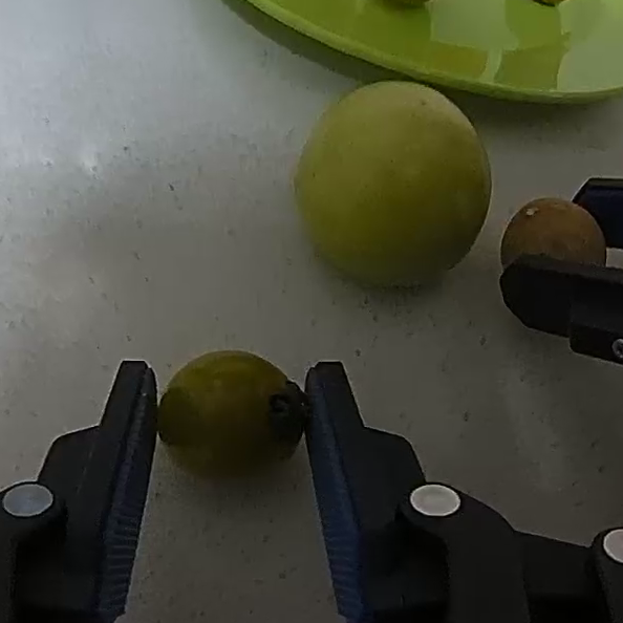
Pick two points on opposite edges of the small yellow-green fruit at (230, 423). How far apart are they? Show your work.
Real span ≈ 2.3 cm
Edge pixels: (230, 350), (230, 477)
Span in the image = 477 - 350 = 127 px
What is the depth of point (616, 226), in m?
0.146
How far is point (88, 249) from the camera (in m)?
0.167
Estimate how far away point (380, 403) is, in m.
0.143
